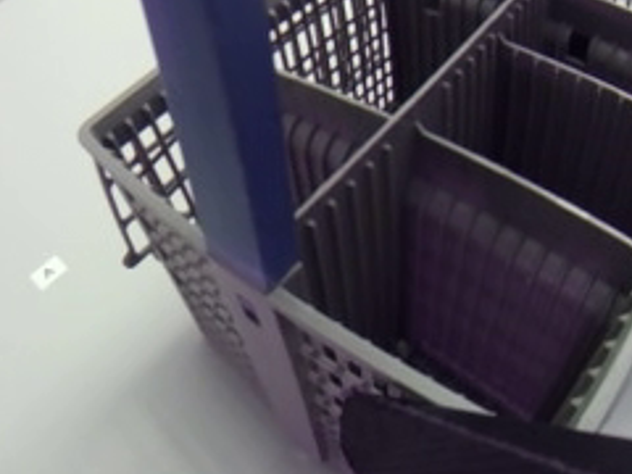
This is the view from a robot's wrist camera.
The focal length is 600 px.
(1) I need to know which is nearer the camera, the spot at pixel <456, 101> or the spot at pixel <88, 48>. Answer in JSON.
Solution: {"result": "spot at pixel <456, 101>"}
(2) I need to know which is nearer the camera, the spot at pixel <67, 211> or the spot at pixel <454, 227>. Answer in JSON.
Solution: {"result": "spot at pixel <454, 227>"}
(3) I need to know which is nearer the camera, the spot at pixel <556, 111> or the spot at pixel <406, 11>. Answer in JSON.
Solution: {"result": "spot at pixel <556, 111>"}
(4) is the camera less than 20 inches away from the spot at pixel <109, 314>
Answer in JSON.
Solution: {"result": true}
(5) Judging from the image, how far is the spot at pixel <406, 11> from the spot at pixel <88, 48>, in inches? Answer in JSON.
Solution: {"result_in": 11.1}
